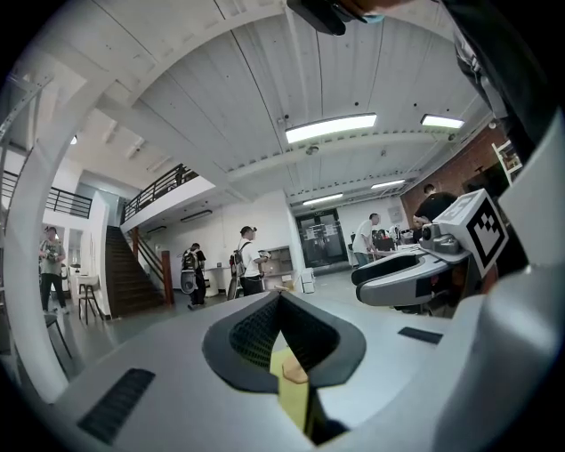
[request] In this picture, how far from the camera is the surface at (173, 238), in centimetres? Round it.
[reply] Depth: 403cm.
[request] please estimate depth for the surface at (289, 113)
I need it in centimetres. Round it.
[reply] It's roughly 148cm from the lens.
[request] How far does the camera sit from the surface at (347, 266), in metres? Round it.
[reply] Estimated at 4.86m.
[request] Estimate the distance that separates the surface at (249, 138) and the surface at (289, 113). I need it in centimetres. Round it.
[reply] Approximately 70cm.
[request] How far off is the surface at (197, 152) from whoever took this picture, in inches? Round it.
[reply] Close to 68in.
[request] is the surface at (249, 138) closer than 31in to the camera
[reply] no
